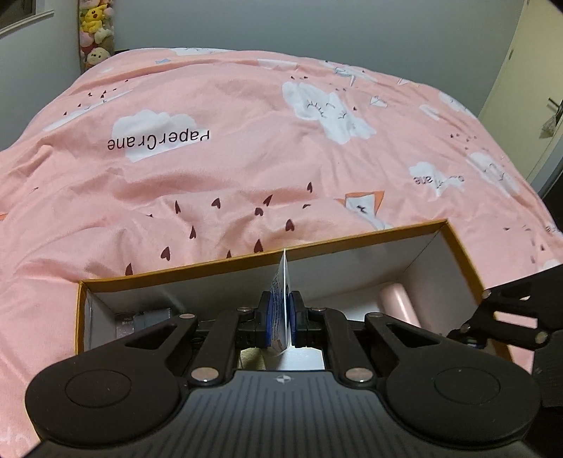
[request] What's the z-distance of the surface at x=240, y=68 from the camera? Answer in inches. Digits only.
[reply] 19.4
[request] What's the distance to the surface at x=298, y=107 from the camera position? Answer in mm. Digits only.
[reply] 499
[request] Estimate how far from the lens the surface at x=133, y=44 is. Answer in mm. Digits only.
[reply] 1271
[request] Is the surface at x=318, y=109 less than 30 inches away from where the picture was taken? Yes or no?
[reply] Yes
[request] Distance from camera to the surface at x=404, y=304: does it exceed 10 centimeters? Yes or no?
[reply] Yes
